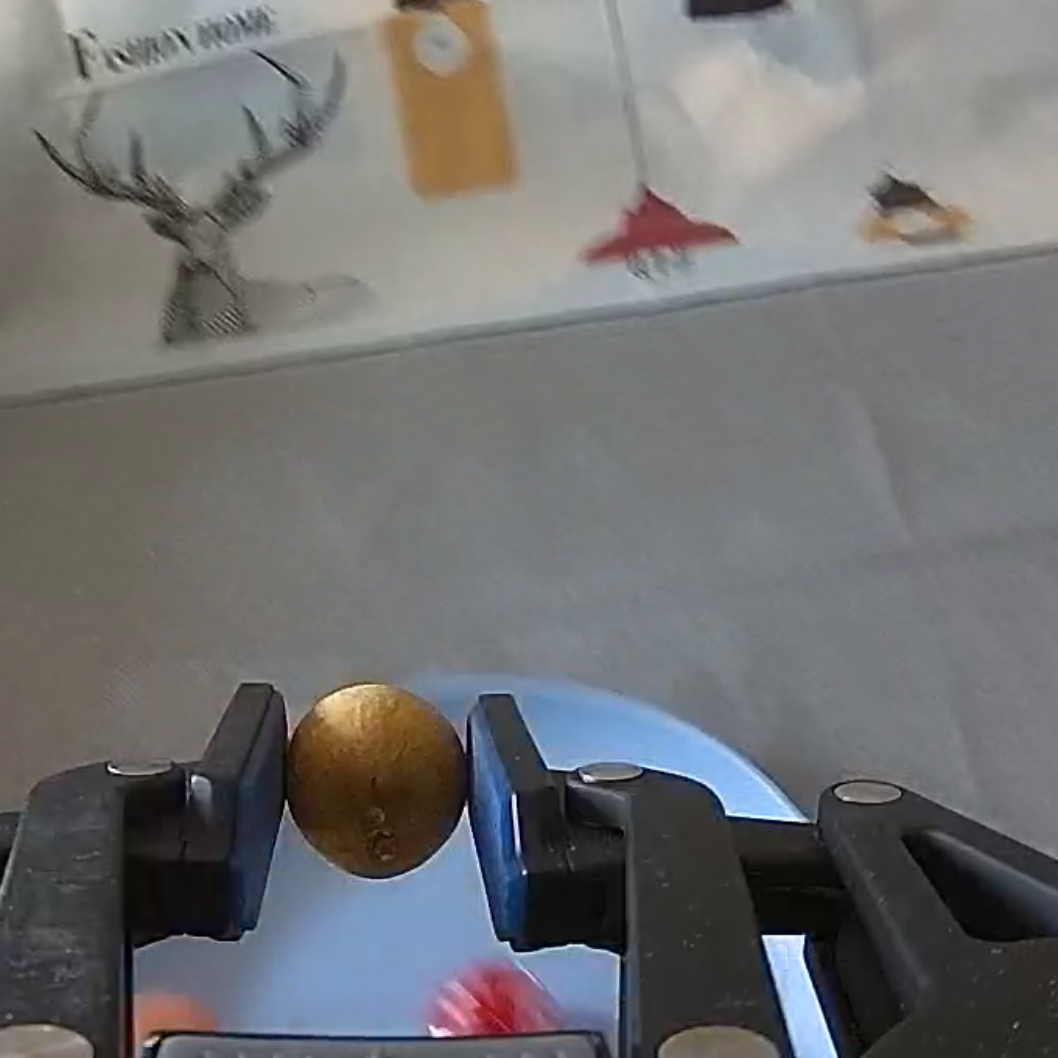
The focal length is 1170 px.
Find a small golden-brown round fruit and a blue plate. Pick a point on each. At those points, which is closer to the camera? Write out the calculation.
Small golden-brown round fruit: pixel (375, 766), depth ≈ 12.7 cm
Blue plate: pixel (341, 956), depth ≈ 28.7 cm
Compare the depths: 12.7 < 28.7
Closer: small golden-brown round fruit
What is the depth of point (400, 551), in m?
0.44
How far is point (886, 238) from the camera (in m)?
0.54
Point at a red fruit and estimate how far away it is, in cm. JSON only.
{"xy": [497, 998], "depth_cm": 23.3}
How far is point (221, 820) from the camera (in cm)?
10.1
